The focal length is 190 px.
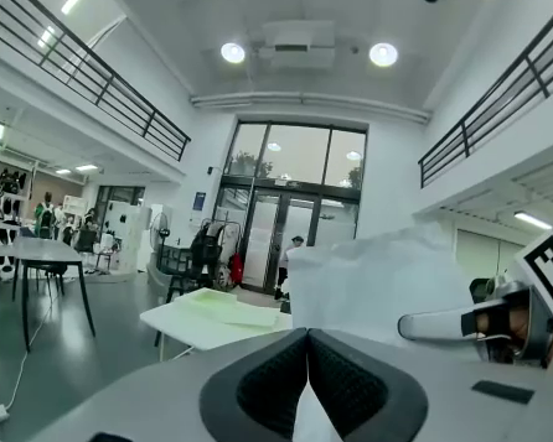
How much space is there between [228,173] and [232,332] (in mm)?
4613

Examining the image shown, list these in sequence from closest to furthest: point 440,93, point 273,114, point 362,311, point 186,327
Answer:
point 362,311
point 186,327
point 440,93
point 273,114

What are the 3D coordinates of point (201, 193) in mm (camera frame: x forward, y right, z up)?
(4570, -1853, 686)

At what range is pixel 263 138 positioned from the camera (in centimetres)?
489.7

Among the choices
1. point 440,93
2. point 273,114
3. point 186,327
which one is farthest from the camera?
point 273,114

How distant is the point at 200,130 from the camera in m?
5.004

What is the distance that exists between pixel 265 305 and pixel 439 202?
3684mm

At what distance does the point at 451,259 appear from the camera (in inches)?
6.18

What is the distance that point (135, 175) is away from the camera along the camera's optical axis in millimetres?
5189

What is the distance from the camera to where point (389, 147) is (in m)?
3.777

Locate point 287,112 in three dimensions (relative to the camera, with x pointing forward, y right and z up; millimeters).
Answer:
(4429, 205, 2752)

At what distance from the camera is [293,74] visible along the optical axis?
165.53 inches

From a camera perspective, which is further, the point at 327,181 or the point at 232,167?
the point at 232,167

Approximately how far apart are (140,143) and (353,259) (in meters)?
4.544

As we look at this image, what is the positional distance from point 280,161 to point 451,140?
3694 millimetres

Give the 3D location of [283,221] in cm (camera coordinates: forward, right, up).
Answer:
(429.8, 15.4, 0.2)

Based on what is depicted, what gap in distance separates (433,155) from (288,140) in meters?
3.447

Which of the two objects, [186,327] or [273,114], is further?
[273,114]

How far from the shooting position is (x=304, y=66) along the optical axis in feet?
12.581

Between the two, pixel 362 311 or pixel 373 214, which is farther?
pixel 373 214

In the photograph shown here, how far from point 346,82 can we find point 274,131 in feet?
7.299

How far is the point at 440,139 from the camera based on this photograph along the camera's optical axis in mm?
2643

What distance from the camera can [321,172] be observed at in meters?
4.329
